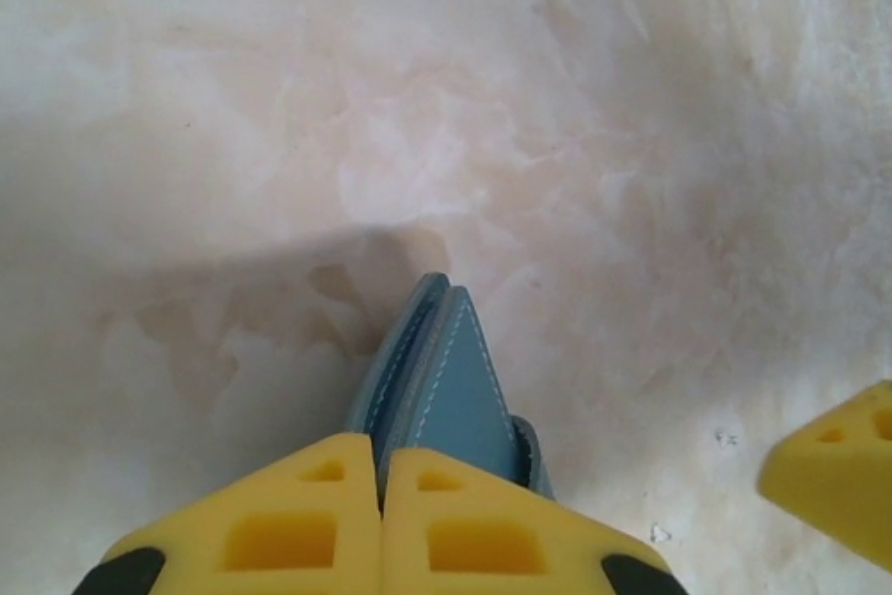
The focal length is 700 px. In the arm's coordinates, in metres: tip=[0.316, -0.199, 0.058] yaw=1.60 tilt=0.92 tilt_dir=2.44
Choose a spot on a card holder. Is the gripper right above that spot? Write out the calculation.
Card holder: at (441, 379)
Going straight down, the gripper lands at: (221, 443)
Error right in the image ≈ 0.021 m
Error up in the image ≈ 0.012 m
Image right, in the arm's axes = (cos(yaw), sin(yaw)) = (cos(1.60), sin(1.60)) = (-0.029, 1.000)
Image up, in the arm's axes = (-sin(yaw), cos(yaw)) = (-1.000, -0.029)
Move = error right * image right + error up * image up = 0.021 * (-0.029, 1.000) + 0.012 * (-1.000, -0.029) = (-0.013, 0.021) m
Target = tip + move = (0.316, -0.199) + (-0.013, 0.021) = (0.303, -0.178) m
Length of the move = sqrt((-0.013)^2 + 0.021^2) = 0.025 m
Lined up (within 0.02 m)? 0.025 >= 0.02, so no
